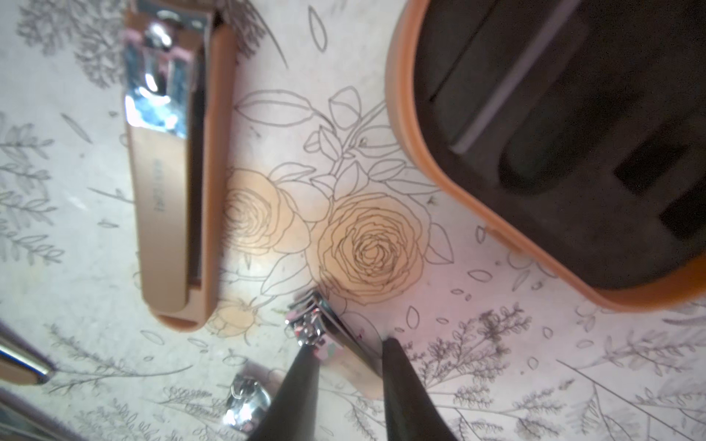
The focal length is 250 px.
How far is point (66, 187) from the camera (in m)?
0.075
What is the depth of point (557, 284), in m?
0.090
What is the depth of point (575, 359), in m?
0.104
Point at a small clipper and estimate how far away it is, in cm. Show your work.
Pixel: (320, 329)
Endpoints: (321, 363), (354, 336)
Apparent span = sqrt((354 - 321)^2 + (363 - 336)^2) = 43 px
Physical span ≈ 1.5 cm
Depth = focal length * physical span / apparent span = 250 * 1.5 / 43 = 8.7 cm
